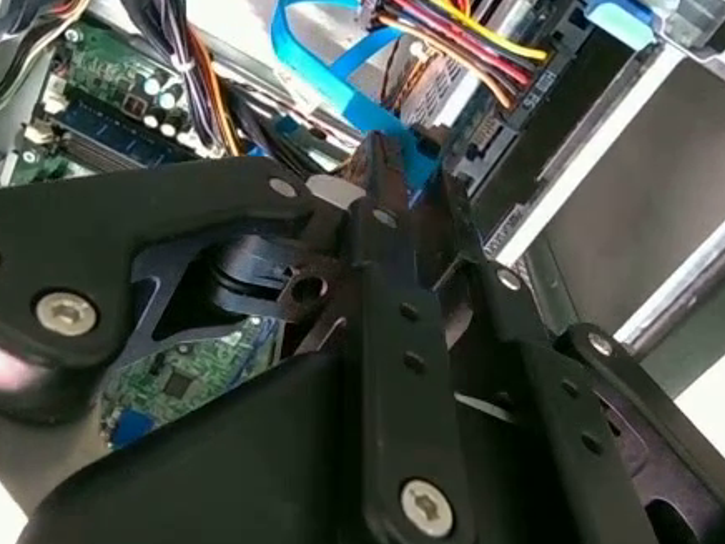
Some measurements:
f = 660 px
So is the disk @ (626, 9) further from the camera than 34 centimeters, would you say?
No.
So is pixel (476, 438) further from the camera than 20 centimeters, would you say?
No.
So is pixel (498, 115) further from the camera than 8.5 centimeters, would you say?
Yes.
So is pixel (52, 386) further from the camera than 4 centimeters, would you say?
Yes.
So is pixel (328, 396) further from the camera than 4 centimeters, would you say?
Yes.
